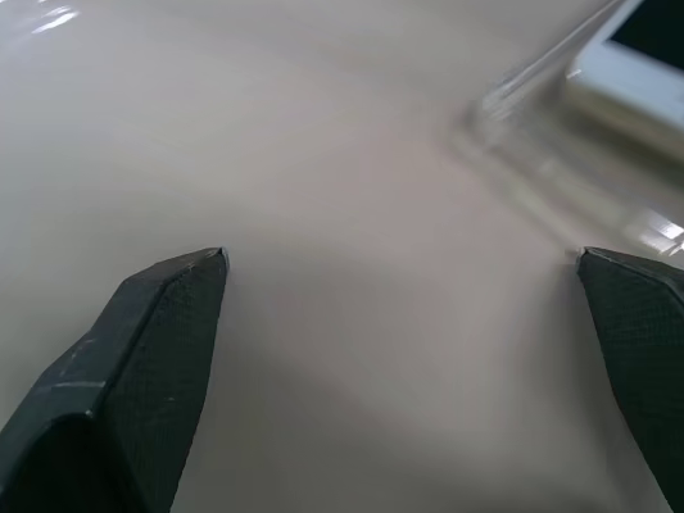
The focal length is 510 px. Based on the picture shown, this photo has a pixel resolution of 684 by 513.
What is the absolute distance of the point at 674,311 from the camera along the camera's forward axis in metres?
0.067

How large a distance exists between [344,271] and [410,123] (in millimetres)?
41

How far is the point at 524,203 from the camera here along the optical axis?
0.356 feet

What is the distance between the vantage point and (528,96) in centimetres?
11.9

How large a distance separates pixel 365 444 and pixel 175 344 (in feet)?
0.118

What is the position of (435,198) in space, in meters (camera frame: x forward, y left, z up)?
(0.110, -0.021, 0.013)

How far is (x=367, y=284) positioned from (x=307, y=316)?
0.014m

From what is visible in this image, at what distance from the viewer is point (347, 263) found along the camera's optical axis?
0.341 ft

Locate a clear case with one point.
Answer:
(589, 178)

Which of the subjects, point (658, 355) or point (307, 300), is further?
point (307, 300)

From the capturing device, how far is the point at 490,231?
0.106m

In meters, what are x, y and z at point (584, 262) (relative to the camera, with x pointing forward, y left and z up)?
(0.095, -0.046, -0.001)

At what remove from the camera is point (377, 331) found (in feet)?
0.317

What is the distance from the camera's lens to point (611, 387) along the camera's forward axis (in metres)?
0.089

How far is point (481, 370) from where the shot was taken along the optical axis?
0.092 metres

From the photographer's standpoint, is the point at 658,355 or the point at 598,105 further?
the point at 598,105

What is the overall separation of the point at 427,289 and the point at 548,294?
2.4 cm
